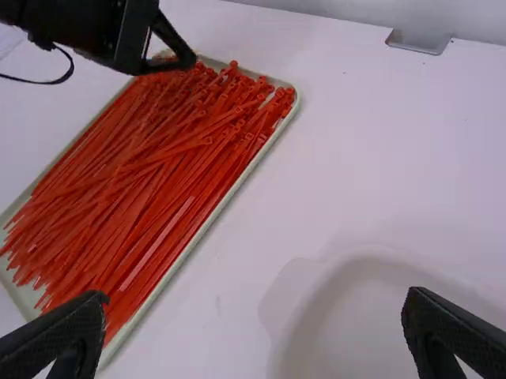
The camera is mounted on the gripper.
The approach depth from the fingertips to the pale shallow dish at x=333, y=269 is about 4.3 in.
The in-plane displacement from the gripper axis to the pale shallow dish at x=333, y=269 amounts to 2.2 in to the right and 3.0 in down.
